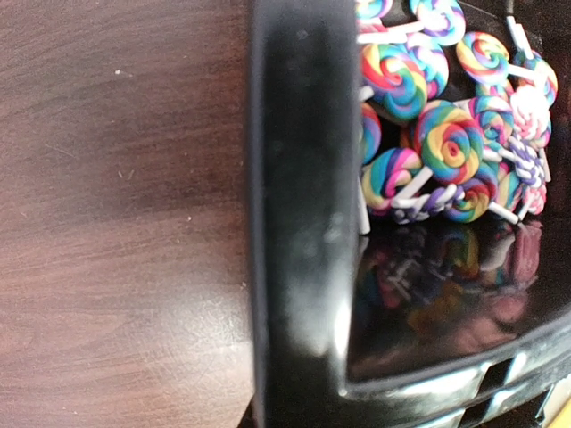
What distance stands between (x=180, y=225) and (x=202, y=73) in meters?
0.082

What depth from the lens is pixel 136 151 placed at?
14.0 centimetres

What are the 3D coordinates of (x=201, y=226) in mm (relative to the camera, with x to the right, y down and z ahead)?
(-50, 2, 157)

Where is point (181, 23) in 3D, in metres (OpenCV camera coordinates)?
(-0.061, -0.109, 0.132)

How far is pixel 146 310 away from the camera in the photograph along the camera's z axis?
156 mm

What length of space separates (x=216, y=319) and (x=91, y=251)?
8.3cm

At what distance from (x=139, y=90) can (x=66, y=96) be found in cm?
4.4

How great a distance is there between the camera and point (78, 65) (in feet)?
0.392

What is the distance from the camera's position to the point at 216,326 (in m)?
0.171

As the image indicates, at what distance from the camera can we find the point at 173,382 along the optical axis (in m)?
0.170

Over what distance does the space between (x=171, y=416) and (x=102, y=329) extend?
84 millimetres

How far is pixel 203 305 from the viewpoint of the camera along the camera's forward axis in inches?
6.54

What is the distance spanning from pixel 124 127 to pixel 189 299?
10.2cm

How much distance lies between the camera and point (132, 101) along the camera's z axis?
0.438ft

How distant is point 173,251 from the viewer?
0.155 metres

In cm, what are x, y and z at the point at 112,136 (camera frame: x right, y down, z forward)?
(-9.5, -4.5, 13.4)

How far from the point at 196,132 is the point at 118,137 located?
0.043 m

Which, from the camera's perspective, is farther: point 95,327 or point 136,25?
point 95,327

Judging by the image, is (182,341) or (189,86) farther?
(182,341)

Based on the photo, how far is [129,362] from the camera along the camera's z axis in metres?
0.159
